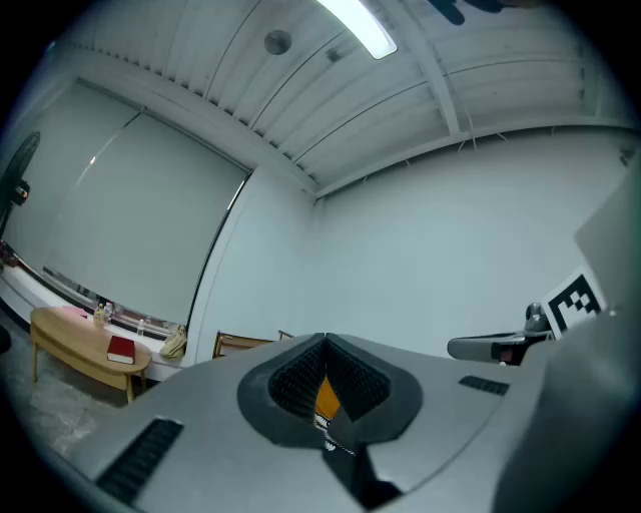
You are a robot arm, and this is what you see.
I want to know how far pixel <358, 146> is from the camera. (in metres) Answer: 1.51
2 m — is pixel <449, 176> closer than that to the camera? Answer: yes
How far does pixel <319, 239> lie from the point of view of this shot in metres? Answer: 1.93
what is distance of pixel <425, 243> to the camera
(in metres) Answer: 1.06
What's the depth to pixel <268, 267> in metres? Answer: 1.63
